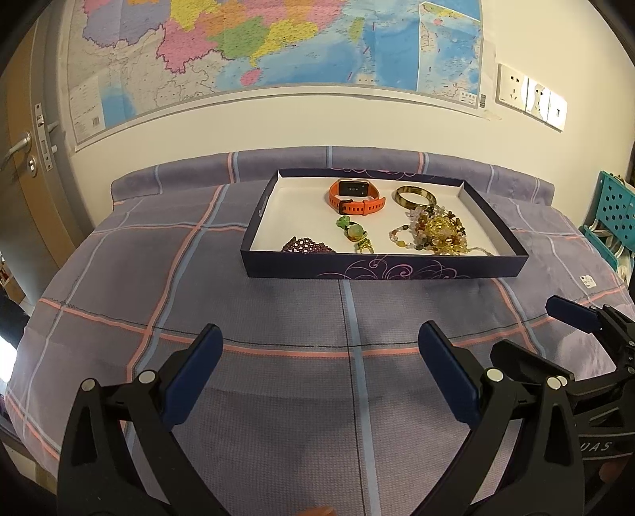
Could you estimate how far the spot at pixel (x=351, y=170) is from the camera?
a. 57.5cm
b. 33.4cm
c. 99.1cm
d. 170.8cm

b

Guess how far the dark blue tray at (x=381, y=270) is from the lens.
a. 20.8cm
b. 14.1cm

a

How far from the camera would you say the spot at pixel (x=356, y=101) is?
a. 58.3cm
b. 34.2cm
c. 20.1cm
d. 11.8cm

b

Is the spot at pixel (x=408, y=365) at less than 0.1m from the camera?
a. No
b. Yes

a

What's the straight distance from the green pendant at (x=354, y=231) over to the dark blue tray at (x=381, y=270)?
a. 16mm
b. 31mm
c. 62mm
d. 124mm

c

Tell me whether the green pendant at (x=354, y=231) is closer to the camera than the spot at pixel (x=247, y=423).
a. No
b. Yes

a

